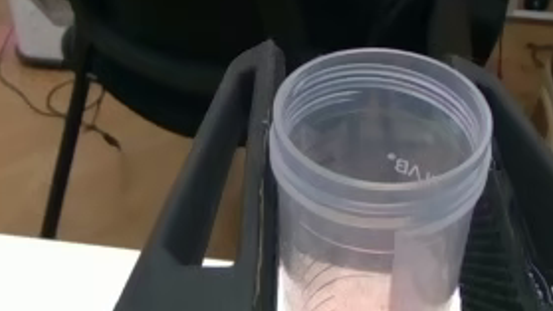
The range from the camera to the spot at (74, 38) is 6.3 feet.
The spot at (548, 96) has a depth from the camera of 3.7 feet.
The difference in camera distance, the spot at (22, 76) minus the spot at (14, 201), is 1.6 feet.
